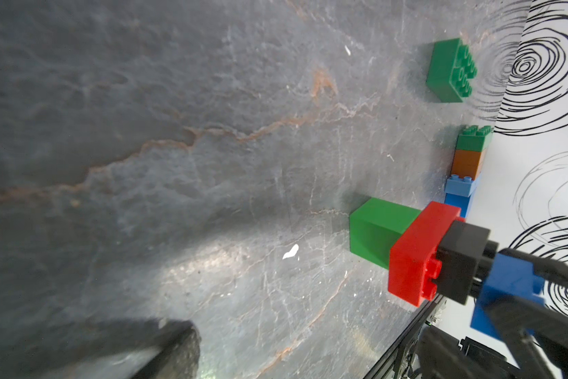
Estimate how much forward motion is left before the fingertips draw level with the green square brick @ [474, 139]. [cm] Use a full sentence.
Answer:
Counting only the direction the gripper points, the green square brick @ [474, 139] is ahead of the jaw tips by 25.9 cm.
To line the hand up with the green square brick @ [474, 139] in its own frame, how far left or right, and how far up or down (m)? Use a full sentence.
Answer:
The alignment correction needed for the green square brick @ [474, 139] in the gripper's frame is 0.231 m right and 0.025 m up.
